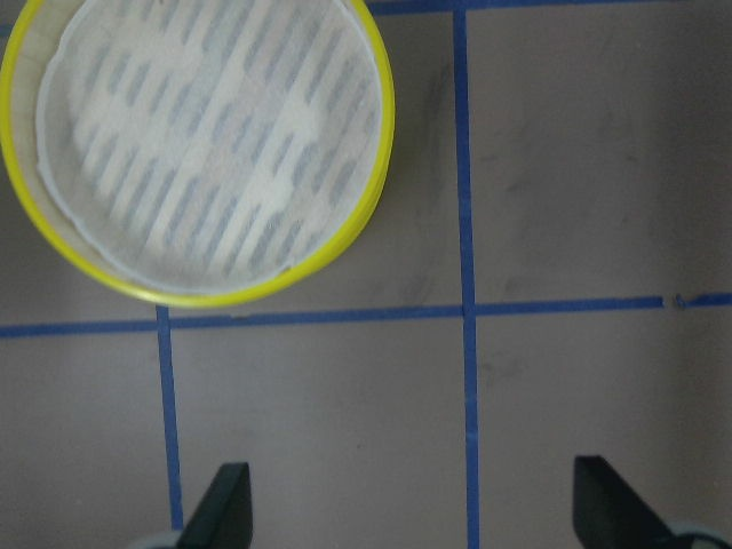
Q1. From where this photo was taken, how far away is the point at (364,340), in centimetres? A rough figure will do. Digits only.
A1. 46

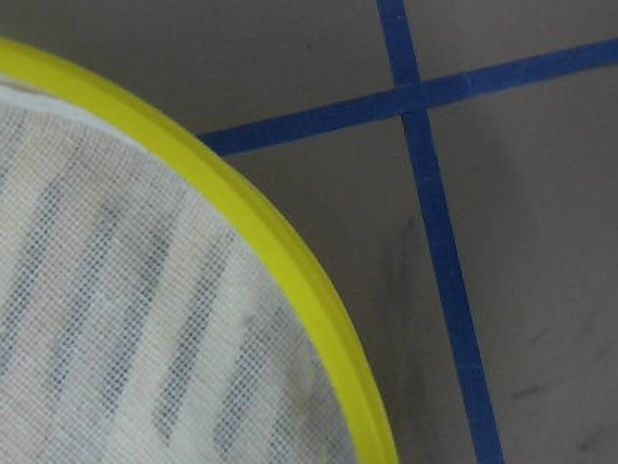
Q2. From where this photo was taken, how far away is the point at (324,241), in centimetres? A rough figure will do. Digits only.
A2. 26

